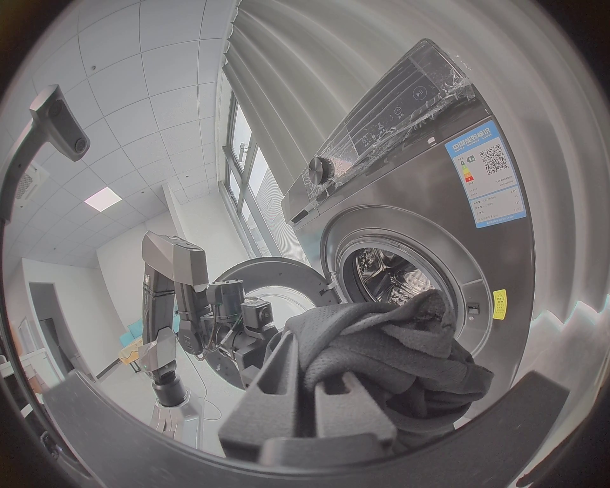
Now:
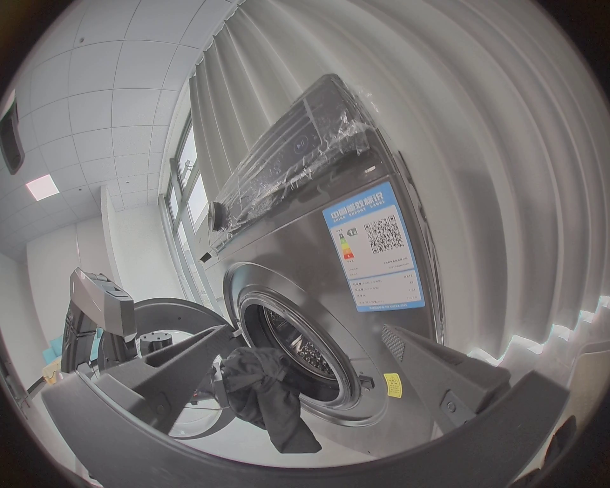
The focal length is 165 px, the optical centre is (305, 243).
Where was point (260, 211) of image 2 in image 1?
[381, 152]
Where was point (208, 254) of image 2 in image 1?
[304, 212]
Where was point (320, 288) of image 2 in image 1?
[440, 214]
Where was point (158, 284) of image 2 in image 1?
[230, 261]
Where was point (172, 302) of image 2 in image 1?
[268, 260]
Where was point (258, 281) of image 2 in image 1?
[368, 224]
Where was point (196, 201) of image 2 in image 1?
[256, 179]
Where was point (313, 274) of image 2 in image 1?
[436, 201]
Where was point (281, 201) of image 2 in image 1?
[403, 141]
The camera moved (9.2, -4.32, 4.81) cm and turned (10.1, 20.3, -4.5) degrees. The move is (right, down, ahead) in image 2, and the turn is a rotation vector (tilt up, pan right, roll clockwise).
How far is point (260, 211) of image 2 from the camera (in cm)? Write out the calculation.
Match in image 1: (381, 152)
Lens distortion: too large to triangulate
Depth ≈ 20.3 cm
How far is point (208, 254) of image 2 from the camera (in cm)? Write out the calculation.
Match in image 1: (304, 212)
Lens distortion: too large to triangulate
Depth ≈ 39.3 cm
